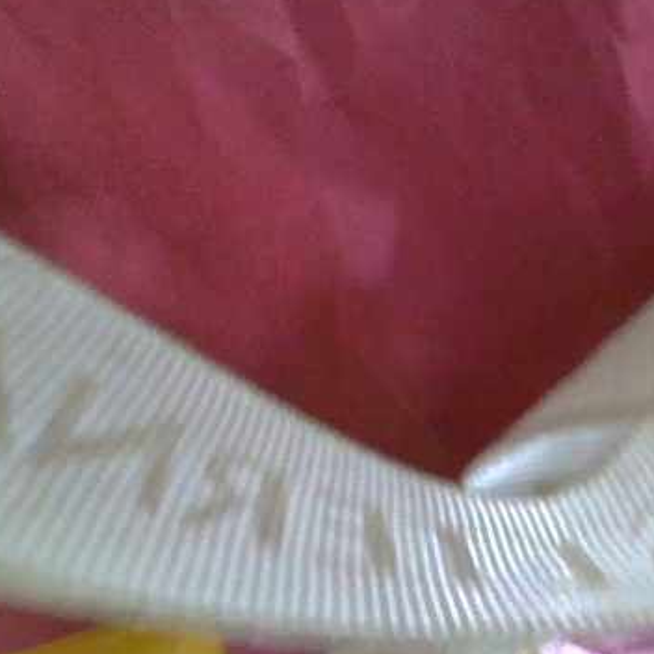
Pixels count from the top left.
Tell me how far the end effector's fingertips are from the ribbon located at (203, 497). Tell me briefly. 0.035 m, roughly.
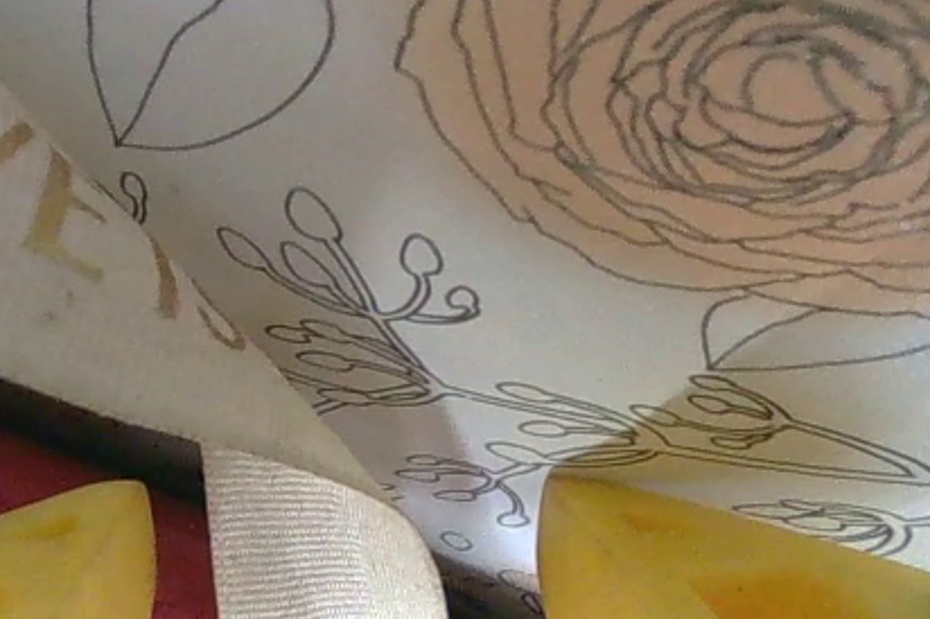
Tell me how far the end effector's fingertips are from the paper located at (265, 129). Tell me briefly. 0.053 m, roughly.
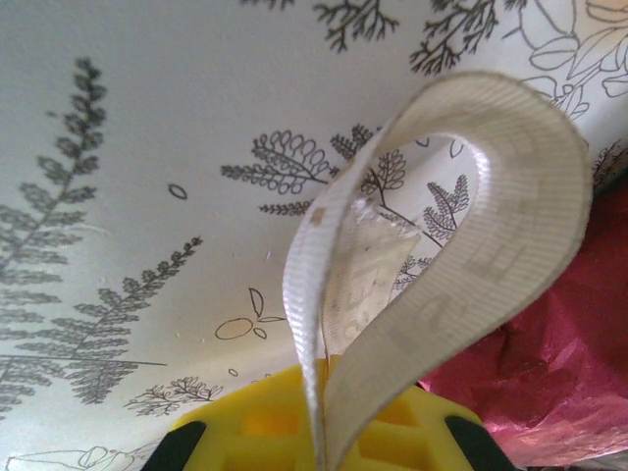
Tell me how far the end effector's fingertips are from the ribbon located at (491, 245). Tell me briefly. 0.053 m, roughly.
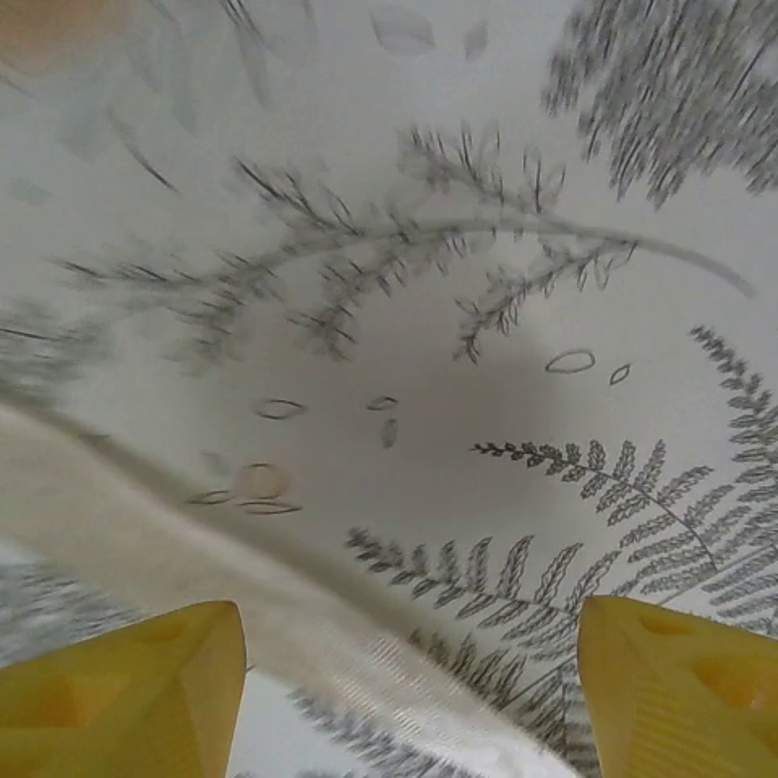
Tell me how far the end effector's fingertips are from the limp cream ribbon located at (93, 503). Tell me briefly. 0.063 m, roughly.
